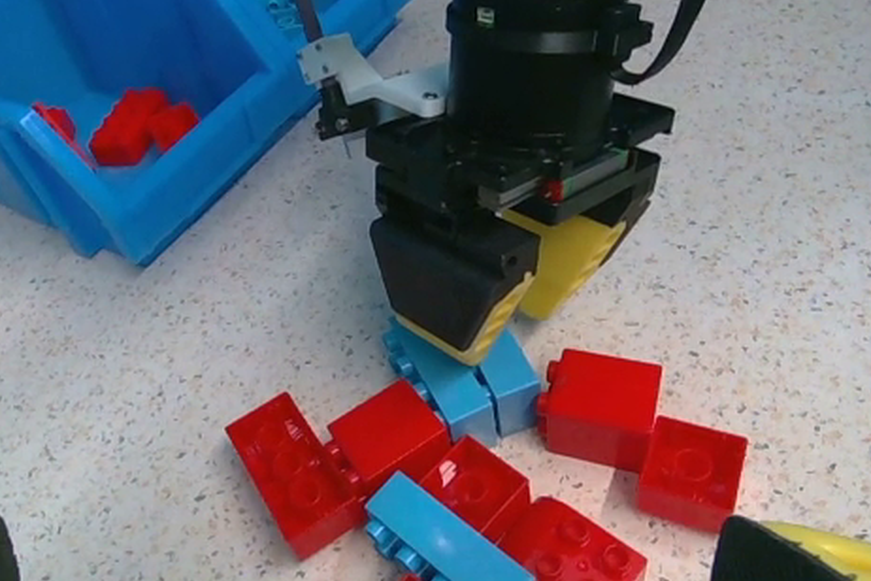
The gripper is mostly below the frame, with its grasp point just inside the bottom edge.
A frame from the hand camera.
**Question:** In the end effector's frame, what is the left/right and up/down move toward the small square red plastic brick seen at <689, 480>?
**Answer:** 11.6 cm to the right / 10.5 cm down.

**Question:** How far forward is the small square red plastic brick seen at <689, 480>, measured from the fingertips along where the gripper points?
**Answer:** Approximately 13.5 cm.

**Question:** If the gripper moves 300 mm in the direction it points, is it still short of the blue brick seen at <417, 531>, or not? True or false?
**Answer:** False.

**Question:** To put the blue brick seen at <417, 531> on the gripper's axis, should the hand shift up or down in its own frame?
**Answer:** Down.

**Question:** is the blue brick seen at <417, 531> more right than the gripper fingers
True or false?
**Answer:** True.

